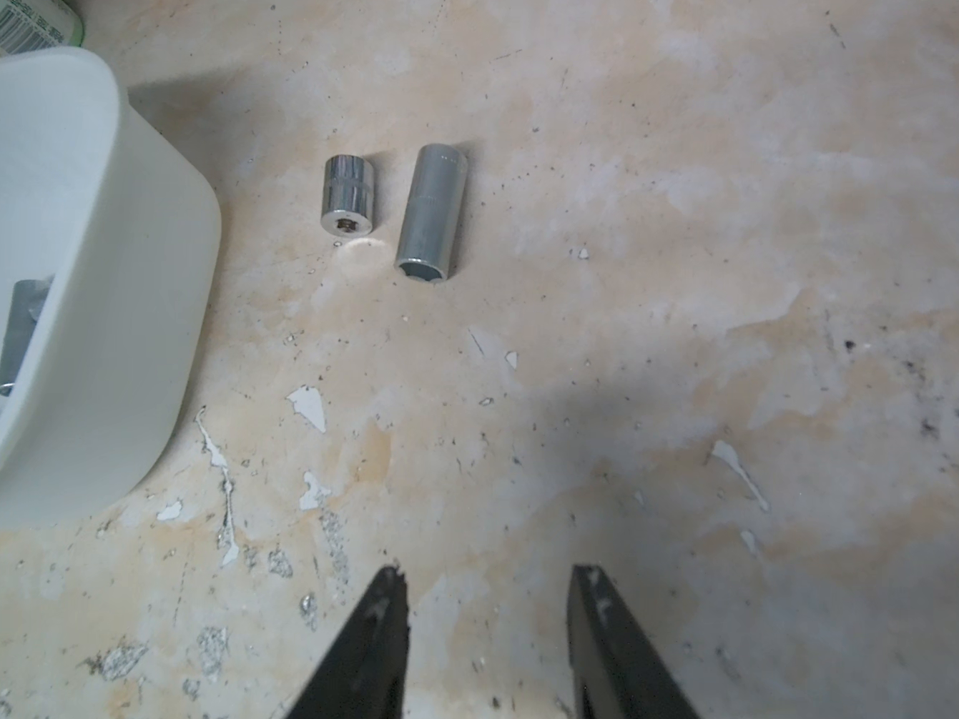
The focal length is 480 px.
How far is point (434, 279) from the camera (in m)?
0.178
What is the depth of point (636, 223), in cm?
17.1
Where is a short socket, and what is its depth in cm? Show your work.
Location: (350, 176)
Endpoints: (323, 195), (374, 197)
Size in pixels = sqrt((374 - 323)^2 + (197 - 195)^2) = 51 px
Physical size: about 1.9 cm
Depth = focal length * physical size / size in pixels = 480 * 1.9 / 51 = 17.9 cm
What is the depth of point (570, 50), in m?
0.202
